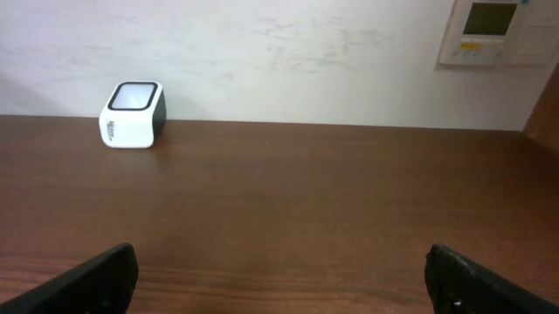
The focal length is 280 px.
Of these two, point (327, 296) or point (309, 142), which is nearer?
point (327, 296)

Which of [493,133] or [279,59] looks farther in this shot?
[493,133]

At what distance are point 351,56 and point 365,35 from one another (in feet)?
0.147

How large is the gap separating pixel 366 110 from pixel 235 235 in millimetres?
424

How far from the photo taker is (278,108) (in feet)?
2.022

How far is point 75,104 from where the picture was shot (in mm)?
610

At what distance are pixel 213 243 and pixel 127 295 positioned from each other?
0.776 ft

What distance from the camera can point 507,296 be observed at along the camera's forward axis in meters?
0.061

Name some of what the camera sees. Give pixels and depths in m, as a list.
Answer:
- wall panel (493, 31): 0.532 m

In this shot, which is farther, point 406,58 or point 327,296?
point 406,58

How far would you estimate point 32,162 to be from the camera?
0.454 metres

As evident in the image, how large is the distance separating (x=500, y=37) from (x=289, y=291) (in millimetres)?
610

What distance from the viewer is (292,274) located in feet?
0.940

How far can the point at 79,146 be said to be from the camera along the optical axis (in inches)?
19.90

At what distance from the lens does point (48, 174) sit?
426 millimetres

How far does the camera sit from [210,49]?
55.4cm

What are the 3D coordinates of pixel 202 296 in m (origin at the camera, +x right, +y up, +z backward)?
(-0.069, -0.131, -0.261)

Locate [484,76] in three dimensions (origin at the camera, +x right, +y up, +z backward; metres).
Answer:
(0.429, 0.165, -0.580)
